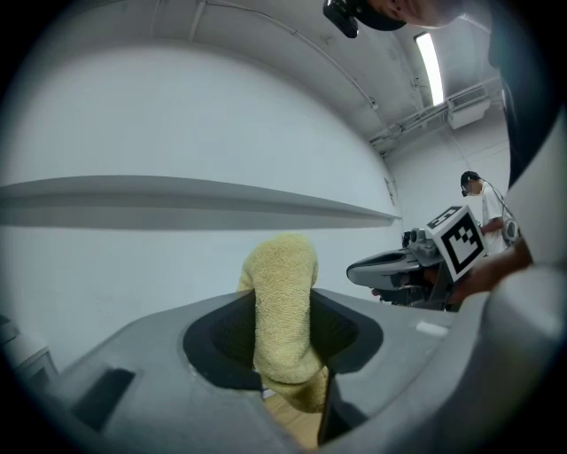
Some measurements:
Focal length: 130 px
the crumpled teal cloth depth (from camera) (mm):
Not found
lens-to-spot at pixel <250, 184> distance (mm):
521
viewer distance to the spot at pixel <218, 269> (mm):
528
